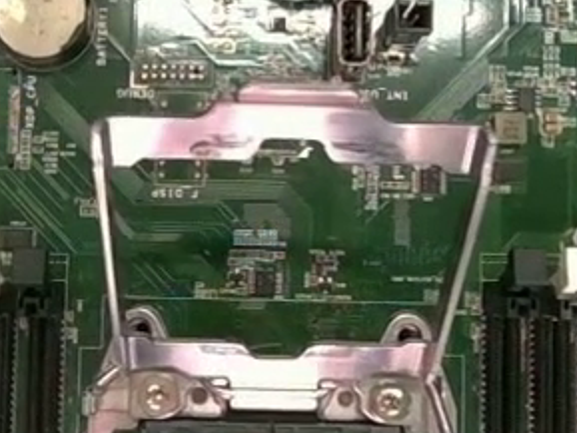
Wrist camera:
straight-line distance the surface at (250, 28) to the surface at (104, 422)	9 cm.
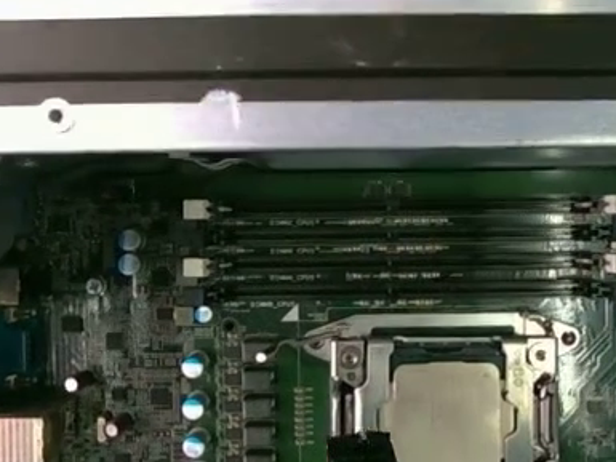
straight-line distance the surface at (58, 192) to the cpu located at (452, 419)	17 cm.
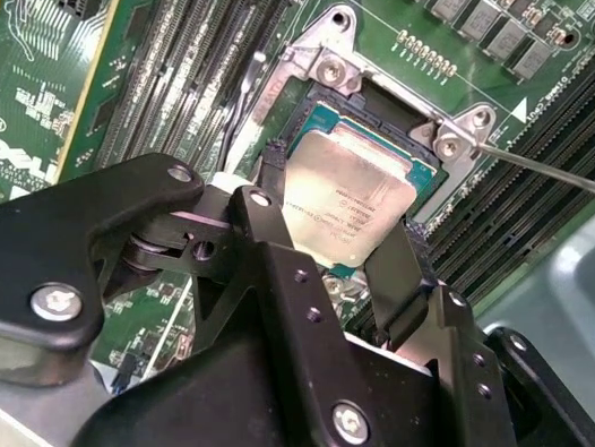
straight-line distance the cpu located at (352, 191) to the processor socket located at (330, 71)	4 cm.
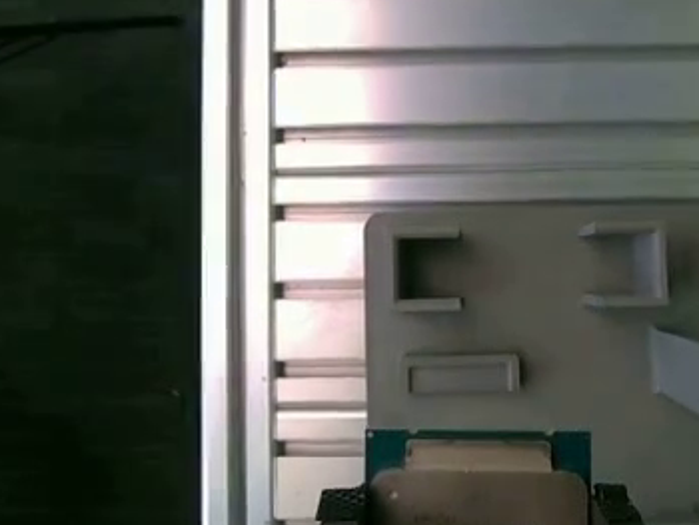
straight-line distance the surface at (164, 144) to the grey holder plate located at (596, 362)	103 cm.
